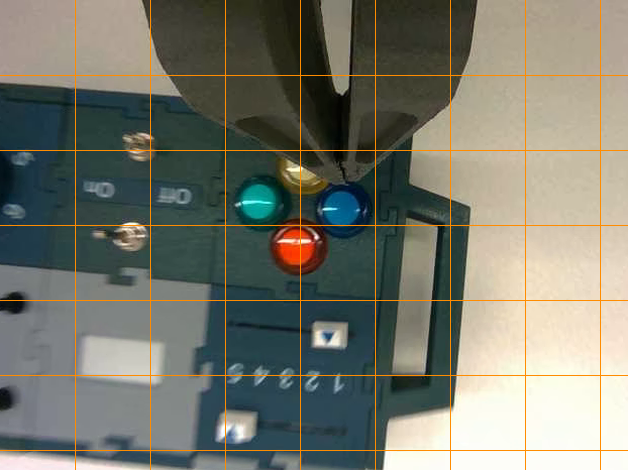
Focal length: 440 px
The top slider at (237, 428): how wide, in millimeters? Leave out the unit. 21
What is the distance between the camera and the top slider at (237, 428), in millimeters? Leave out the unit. 237
